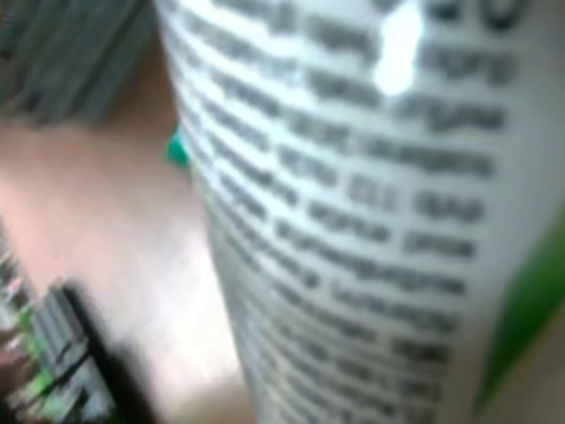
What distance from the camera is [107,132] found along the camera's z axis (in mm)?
710

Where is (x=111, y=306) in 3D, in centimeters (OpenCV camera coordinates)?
(-16.5, 9.4, 64.8)

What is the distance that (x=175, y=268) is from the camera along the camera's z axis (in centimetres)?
59.3

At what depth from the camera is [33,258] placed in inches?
30.24

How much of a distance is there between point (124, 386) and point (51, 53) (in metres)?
0.33

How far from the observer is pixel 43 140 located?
0.80m

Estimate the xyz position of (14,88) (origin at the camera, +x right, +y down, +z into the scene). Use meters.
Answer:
(-0.257, -0.120, 0.663)

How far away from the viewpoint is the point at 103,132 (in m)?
0.72

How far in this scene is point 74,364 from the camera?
630mm

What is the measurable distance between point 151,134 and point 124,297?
16.2 centimetres

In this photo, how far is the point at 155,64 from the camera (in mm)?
670

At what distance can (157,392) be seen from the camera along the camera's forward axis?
0.58 metres

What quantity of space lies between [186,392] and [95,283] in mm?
180

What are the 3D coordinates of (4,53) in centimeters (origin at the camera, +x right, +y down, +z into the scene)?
(-25.2, -14.6, 62.9)

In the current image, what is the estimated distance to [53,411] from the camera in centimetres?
63.4
